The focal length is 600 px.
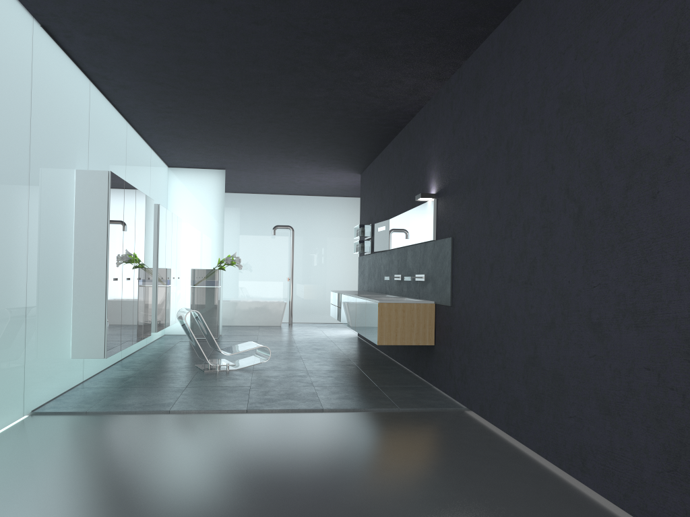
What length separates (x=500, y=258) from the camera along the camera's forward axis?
18.1ft

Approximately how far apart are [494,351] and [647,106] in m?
2.80

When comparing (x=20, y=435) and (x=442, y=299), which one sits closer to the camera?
(x=20, y=435)

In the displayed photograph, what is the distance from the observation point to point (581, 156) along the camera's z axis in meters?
4.12

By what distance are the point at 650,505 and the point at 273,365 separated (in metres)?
6.49

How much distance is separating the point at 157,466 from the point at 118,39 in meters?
4.36

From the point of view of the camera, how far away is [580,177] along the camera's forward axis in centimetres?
413

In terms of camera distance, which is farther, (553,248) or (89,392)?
(89,392)

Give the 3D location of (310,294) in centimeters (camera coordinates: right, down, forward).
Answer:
(-101, 68, 1766)

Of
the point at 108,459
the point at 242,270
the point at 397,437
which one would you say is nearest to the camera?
the point at 108,459

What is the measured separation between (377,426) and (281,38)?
3.96 meters

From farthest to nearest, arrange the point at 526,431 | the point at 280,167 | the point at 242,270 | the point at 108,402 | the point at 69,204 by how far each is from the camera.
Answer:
the point at 242,270 > the point at 280,167 > the point at 69,204 > the point at 108,402 > the point at 526,431

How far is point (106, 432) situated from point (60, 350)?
73.2 inches

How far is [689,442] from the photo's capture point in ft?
9.90

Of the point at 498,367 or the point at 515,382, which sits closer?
the point at 515,382

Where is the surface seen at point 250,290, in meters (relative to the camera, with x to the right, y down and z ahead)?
(-2.76, 0.55, 17.43)

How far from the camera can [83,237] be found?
23.0ft

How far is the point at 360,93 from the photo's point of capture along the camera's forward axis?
7828 mm

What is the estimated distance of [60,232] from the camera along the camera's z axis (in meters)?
6.53

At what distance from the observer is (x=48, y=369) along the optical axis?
6264mm

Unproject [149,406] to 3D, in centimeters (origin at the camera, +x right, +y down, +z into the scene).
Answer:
(-201, 139, 616)

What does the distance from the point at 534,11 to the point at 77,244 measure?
544cm

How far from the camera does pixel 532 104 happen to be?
16.1 feet
